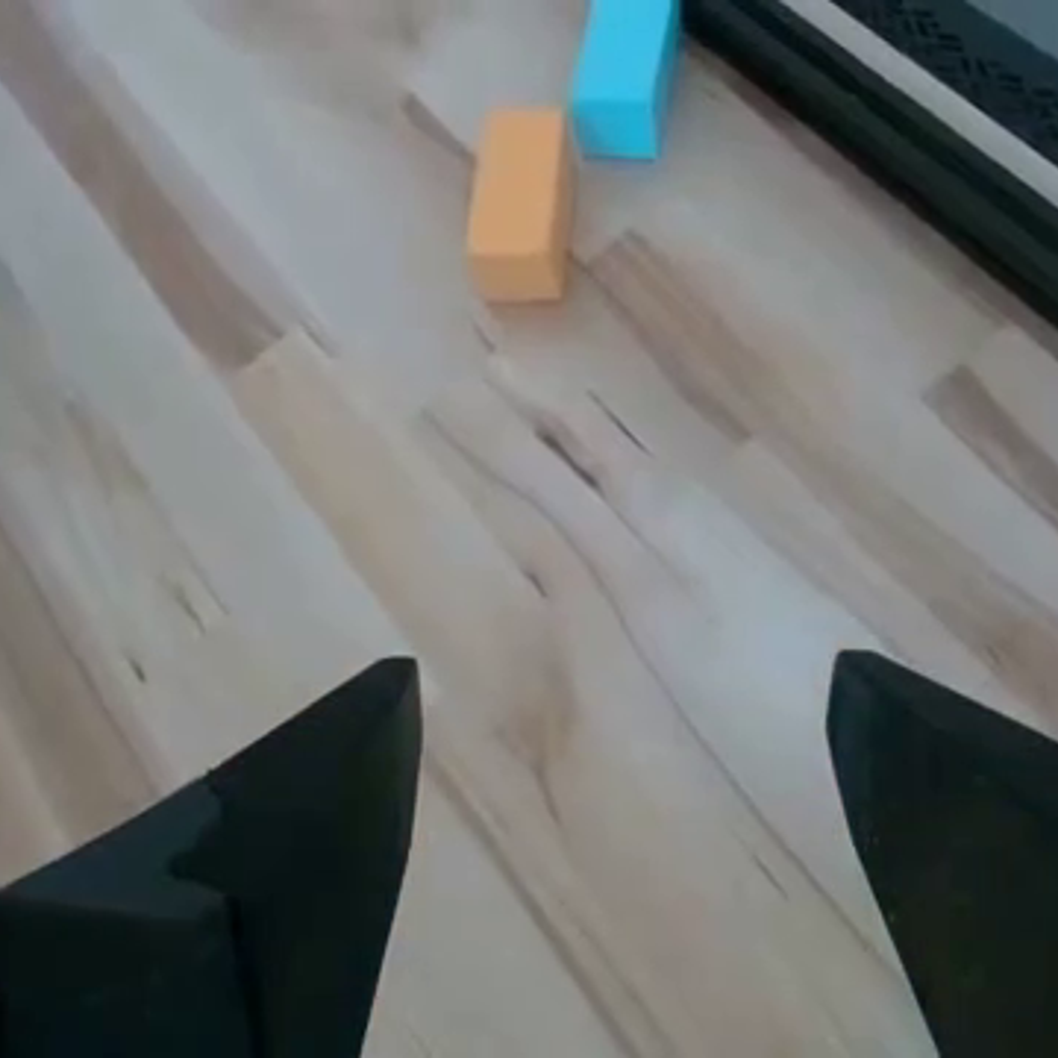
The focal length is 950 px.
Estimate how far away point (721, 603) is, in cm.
30.0
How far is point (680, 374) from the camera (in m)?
0.33
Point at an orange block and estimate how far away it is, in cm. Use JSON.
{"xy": [521, 171], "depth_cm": 32.8}
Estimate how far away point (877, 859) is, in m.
0.09
